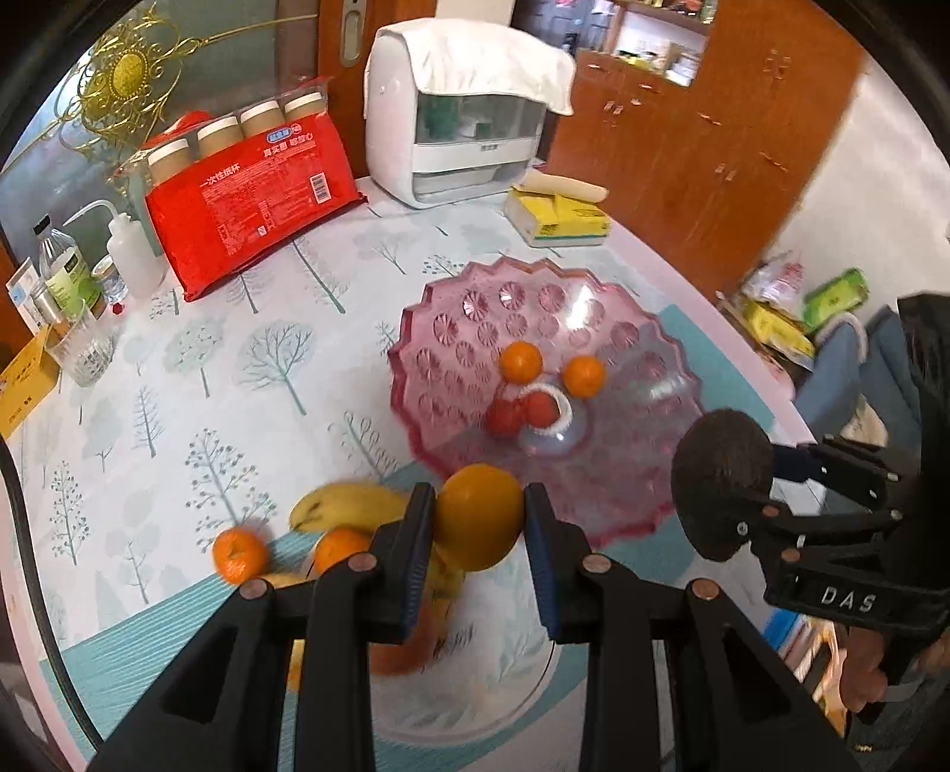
Operator: How far from the small orange located at (522, 363) is the red bag located at (242, 199)? Tell me briefly.
Robot: 37.9 cm or so.
Operator: Give me the width of the small orange located at (522, 363), please. Tell me briefly.
Robot: Around 4.0 cm, I'd say.
